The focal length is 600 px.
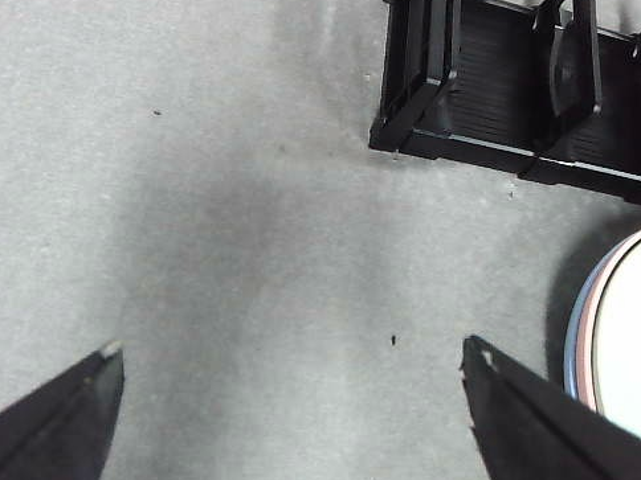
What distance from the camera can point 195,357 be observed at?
0.995ft

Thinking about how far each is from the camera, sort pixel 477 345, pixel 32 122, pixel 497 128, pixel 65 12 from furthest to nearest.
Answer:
pixel 497 128, pixel 65 12, pixel 32 122, pixel 477 345

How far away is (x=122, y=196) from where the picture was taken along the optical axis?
31.5 cm

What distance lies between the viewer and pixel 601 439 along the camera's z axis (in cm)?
8.5

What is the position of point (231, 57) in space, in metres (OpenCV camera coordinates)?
(-0.053, -0.110, 0.354)

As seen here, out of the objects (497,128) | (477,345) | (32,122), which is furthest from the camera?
(497,128)

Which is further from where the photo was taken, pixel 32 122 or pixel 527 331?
pixel 527 331

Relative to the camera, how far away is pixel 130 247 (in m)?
0.309

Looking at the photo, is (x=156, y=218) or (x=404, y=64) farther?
(x=404, y=64)

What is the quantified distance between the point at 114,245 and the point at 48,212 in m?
0.037

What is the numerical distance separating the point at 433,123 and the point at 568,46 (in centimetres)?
12.7

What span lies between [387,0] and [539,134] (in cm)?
13.1

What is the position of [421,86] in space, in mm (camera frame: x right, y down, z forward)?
(50, -76, 298)

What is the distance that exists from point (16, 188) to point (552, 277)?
0.307 meters

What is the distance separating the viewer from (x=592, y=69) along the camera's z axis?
12.60 inches

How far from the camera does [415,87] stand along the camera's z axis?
0.309 m

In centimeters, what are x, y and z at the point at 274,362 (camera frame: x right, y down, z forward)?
(-2.4, 6.4, 31.3)

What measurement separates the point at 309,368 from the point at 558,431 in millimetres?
237

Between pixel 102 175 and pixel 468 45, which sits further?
pixel 468 45

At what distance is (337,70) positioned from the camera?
371 millimetres

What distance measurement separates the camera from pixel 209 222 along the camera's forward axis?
323mm

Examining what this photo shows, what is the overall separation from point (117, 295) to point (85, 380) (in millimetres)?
206

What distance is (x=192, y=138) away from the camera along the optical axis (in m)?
0.334
